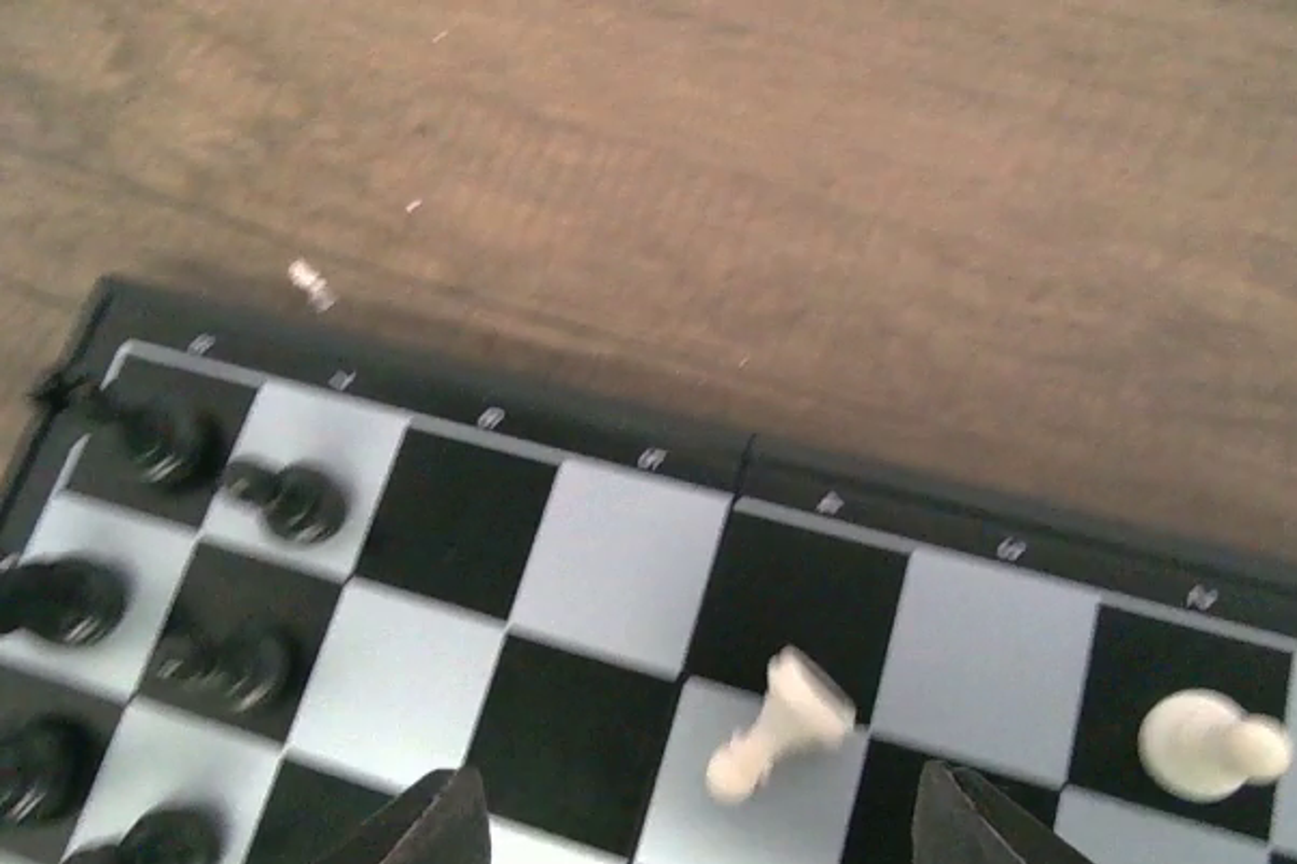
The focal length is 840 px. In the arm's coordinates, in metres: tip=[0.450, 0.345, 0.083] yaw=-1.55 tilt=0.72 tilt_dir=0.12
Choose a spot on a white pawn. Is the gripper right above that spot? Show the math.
White pawn: pixel (1203, 748)
Going straight down, the gripper lands at: (721, 800)
Error right in the picture: about 0.072 m
Error up in the picture: about 0.009 m
Picture right, in the arm's axes = (cos(yaw), sin(yaw)) = (cos(-1.55), sin(-1.55)) = (0.021, -1.000)
Picture up, in the arm's axes = (-sin(yaw), cos(yaw)) = (1.000, 0.021)
Move = error right * picture right + error up * picture up = 0.072 * (0.021, -1.000) + 0.009 * (1.000, 0.021) = (0.011, -0.072) m
Target = tip + move = (0.450, 0.345) + (0.011, -0.072) = (0.461, 0.273) m
Distance to move = sqrt(0.011^2 + (-0.072)^2) = 0.073 m
Lined up (within 0.02 m)? 0.073 >= 0.02, so no
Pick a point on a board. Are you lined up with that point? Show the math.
Board: pixel (556, 591)
Going straight down, the gripper lands at: (721, 800)
Error right in the picture: about -0.029 m
Error up in the picture: about 0.035 m
Picture right, in the arm's axes = (cos(yaw), sin(yaw)) = (cos(-1.55), sin(-1.55)) = (0.021, -1.000)
Picture up, in the arm's axes = (-sin(yaw), cos(yaw)) = (1.000, 0.021)
Move = error right * picture right + error up * picture up = -0.029 * (0.021, -1.000) + 0.035 * (1.000, 0.021) = (0.034, 0.030) m
Target = tip + move = (0.450, 0.345) + (0.034, 0.030) = (0.484, 0.375) m
Distance to move = sqrt(0.034^2 + 0.030^2) = 0.045 m
Lined up (within 0.02 m)? 0.045 >= 0.02, so no
